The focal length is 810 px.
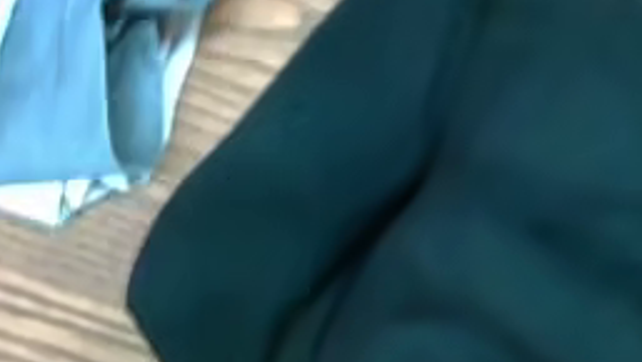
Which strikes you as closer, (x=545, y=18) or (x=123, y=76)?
(x=123, y=76)

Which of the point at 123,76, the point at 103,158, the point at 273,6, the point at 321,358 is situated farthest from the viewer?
the point at 273,6

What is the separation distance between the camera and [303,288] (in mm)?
289

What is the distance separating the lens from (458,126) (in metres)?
0.292

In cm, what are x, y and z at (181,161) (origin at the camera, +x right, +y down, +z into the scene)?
(-4.8, -0.7, 30.3)

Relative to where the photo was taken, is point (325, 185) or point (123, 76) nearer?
point (123, 76)

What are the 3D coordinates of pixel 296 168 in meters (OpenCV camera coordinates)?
(-0.008, -0.004, 0.295)

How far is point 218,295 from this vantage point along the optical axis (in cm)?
29.1

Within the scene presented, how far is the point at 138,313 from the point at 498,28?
0.532 feet

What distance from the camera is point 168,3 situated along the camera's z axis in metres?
0.237

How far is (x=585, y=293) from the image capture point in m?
0.276

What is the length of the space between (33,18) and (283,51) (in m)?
0.094

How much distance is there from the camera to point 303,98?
299 mm

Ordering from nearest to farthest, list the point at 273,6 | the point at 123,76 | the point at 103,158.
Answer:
the point at 103,158 < the point at 123,76 < the point at 273,6

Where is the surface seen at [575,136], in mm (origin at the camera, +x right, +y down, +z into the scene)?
(93, -17, 285)

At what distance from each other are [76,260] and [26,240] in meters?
0.019

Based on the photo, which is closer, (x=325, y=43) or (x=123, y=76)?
(x=123, y=76)

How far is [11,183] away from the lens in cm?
25.2

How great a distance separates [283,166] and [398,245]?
0.162 feet

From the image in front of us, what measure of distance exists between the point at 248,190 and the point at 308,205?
22 mm

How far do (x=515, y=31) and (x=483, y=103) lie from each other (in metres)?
0.030

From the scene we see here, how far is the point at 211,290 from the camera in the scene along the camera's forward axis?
0.955ft

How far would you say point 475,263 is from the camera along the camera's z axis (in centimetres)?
28.3
